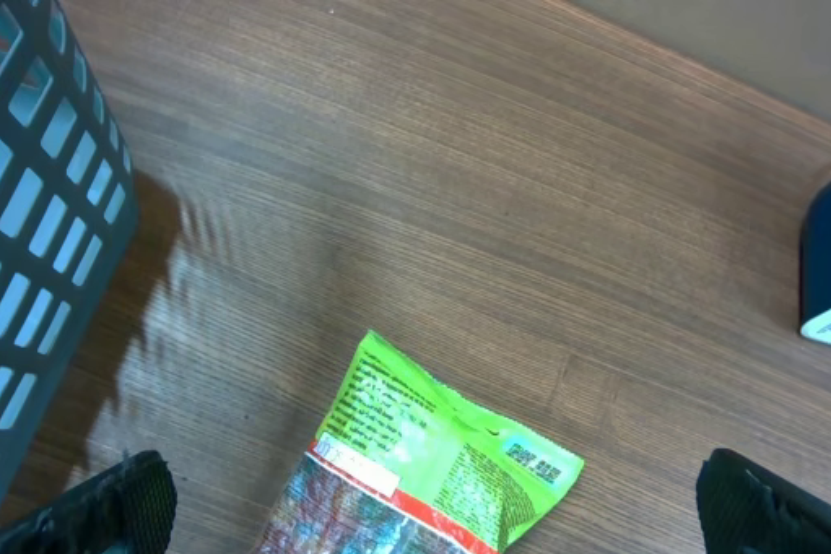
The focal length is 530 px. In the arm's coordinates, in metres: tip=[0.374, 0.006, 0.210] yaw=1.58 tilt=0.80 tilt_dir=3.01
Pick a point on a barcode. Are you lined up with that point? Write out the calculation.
Barcode: pixel (522, 455)
Where the gripper would land if it went straight down: (382, 477)
Gap right in the image ≈ 0.076 m
Gap up in the image ≈ 0.012 m
Image right, in the arm's axes = (cos(yaw), sin(yaw)) = (cos(1.58), sin(1.58)) = (-0.009, 1.000)
Image up, in the arm's axes = (-sin(yaw), cos(yaw)) = (-1.000, -0.009)
Move = gap right × image right + gap up × image up = 0.076 × (-0.009, 1.000) + 0.012 × (-1.000, -0.009) = (-0.013, 0.076) m
New position = tip + move = (0.374, 0.006) + (-0.013, 0.076) = (0.361, 0.082) m
Distance to move = √((-0.013)² + 0.076²) = 0.077 m
Lined up (within 0.02 m)? 0.077 ≥ 0.02, so no
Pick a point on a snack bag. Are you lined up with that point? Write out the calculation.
Snack bag: pixel (428, 480)
Where the gripper would land if it went straight down: (382, 477)
Gap right in the image ≈ 0.023 m
Gap up in the image ≈ -0.001 m
Image right, in the arm's axes = (cos(yaw), sin(yaw)) = (cos(1.58), sin(1.58)) = (-0.009, 1.000)
Image up, in the arm's axes = (-sin(yaw), cos(yaw)) = (-1.000, -0.009)
Move = gap right × image right + gap up × image up = 0.023 × (-0.009, 1.000) + (-0.001) × (-1.000, -0.009) = (0.001, 0.023) m
New position = tip + move = (0.374, 0.006) + (0.001, 0.023) = (0.375, 0.029) m
Distance to move = √(0.001² + 0.023²) = 0.023 m
Lined up (within 0.02 m)? 0.023 ≥ 0.02, so no
